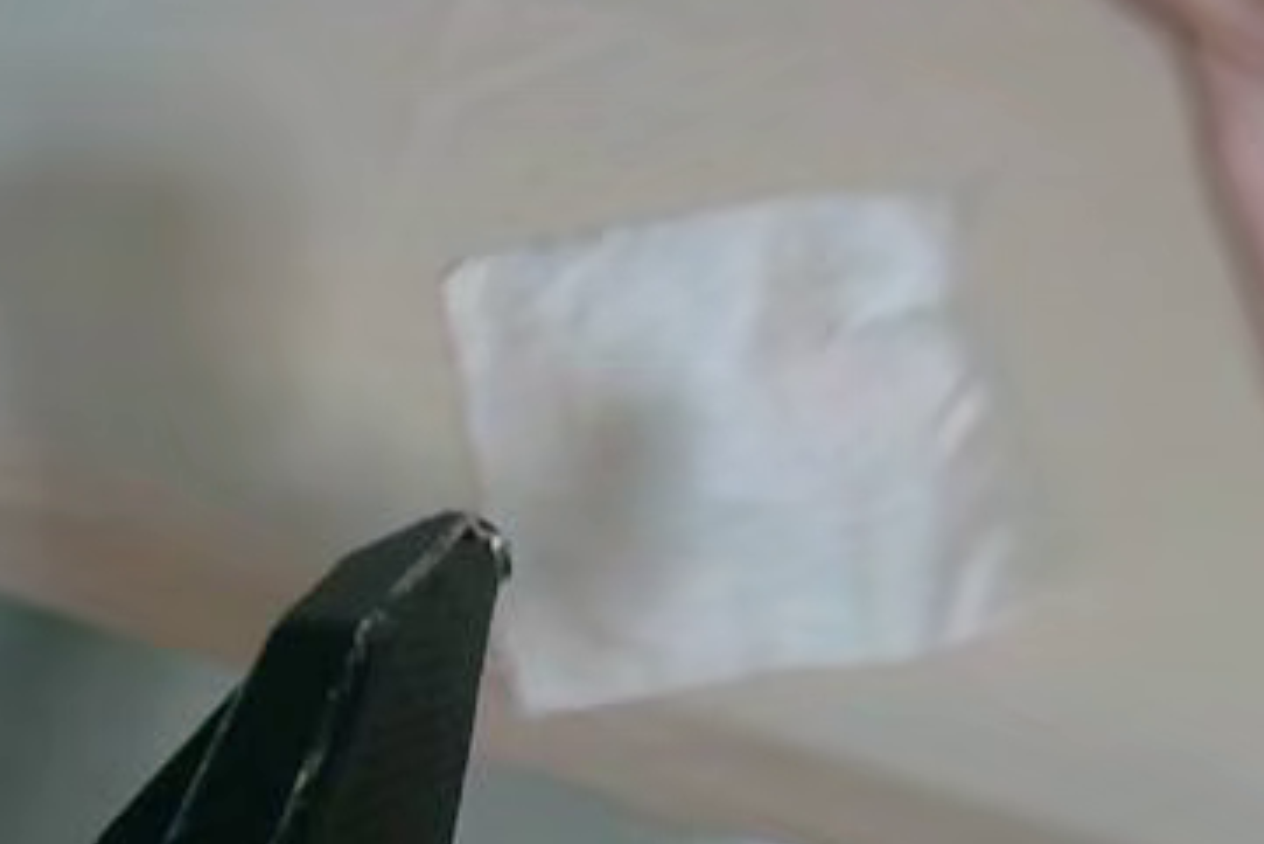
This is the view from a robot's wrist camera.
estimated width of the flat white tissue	0.098 m
